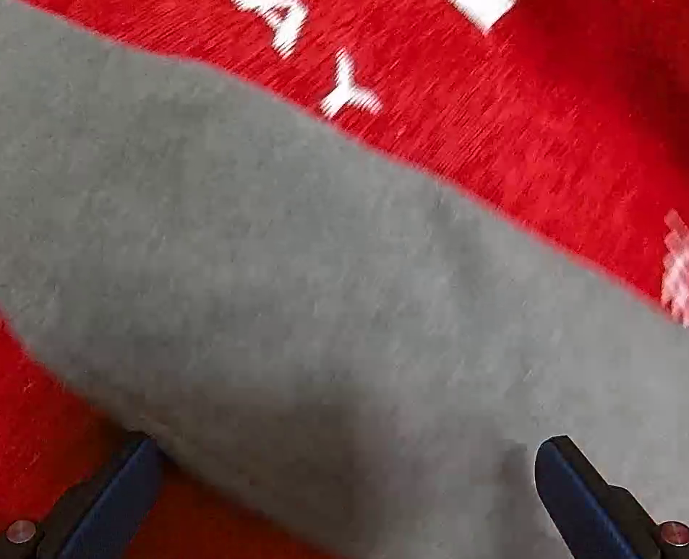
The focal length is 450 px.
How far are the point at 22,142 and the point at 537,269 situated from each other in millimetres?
144

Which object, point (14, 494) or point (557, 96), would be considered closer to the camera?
point (14, 494)

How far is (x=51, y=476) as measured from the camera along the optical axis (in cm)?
7.3

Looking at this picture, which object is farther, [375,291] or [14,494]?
[375,291]

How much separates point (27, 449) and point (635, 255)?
0.665ft

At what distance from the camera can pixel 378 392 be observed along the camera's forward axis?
10.0cm

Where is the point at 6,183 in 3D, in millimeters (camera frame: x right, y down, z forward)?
(-77, -23, 79)

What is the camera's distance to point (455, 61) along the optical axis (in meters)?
0.152

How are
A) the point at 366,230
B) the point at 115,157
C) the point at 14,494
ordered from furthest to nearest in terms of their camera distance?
the point at 366,230
the point at 115,157
the point at 14,494

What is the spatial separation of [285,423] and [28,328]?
6.0cm

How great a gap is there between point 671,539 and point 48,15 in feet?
0.632

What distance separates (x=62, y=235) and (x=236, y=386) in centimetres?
5.1

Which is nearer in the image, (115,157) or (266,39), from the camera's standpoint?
(115,157)

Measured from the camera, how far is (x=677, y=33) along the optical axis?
170mm

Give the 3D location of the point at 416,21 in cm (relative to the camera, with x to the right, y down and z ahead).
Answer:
(2.7, -9.9, 15.0)

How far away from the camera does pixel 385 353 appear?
0.104 meters

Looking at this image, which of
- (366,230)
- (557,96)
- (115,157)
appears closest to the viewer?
(115,157)

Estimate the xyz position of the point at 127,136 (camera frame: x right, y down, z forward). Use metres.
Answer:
(-0.051, -0.034, 0.093)

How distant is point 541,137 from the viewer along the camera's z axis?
15.8cm

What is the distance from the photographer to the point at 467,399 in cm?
10.5

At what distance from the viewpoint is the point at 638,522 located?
0.208ft

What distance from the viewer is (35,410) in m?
0.075

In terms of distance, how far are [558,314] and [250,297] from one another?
0.288 feet
